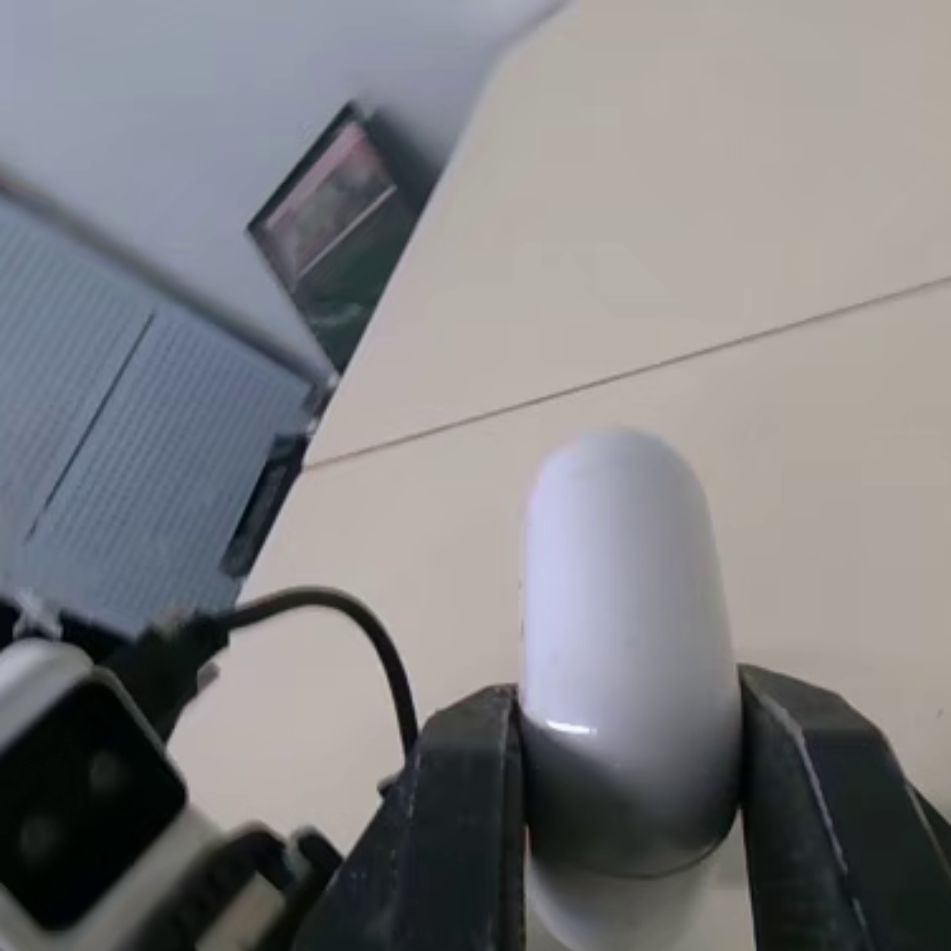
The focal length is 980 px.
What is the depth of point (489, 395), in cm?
50.6
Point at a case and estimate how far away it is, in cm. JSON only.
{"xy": [618, 681], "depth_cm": 8.6}
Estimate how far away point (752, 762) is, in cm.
8.8
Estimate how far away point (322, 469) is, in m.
0.672
